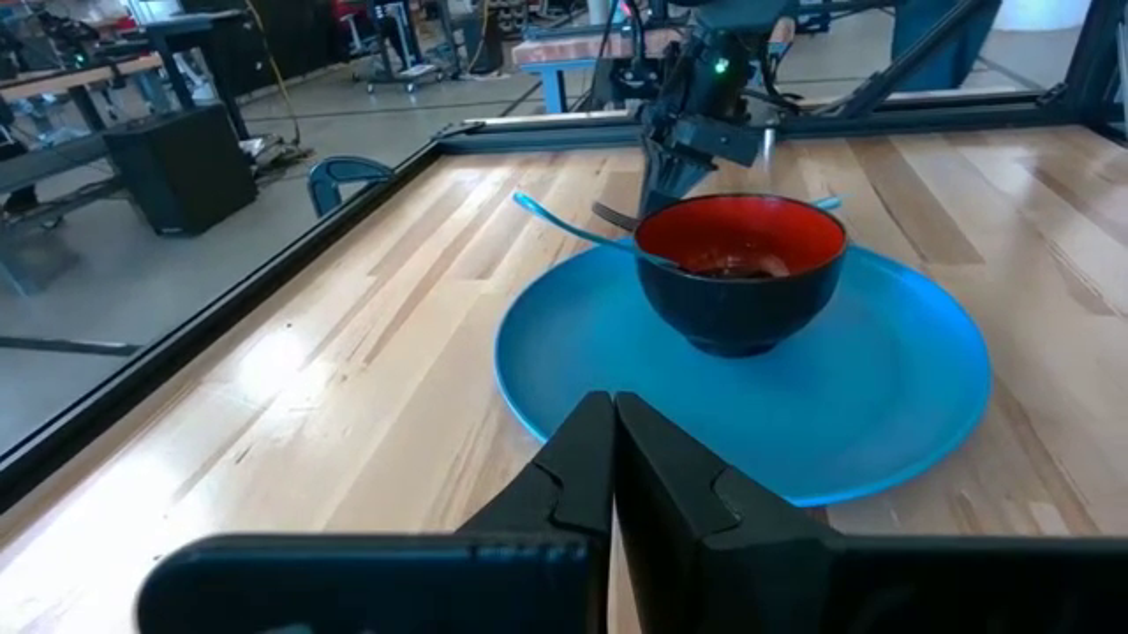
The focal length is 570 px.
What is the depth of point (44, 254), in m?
2.705
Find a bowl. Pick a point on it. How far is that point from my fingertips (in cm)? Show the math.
Where the fingertips would meet: pixel (621, 422), depth ≈ 11.0 cm
Bowl: pixel (762, 236), depth ≈ 33.8 cm
Ahead = object depth − fingertip depth = 33.8 − 11.0 = 22.8 cm
Right of the fingertips ≈ 10.5 cm
Down from the fingertips ≈ -7.0 cm
Straight-line distance = √(ahead² + right² + down²) = √(22.8² + 10.5² + (-7.0)²) = 26.1 cm
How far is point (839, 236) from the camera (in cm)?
28.5
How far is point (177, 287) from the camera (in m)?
2.218
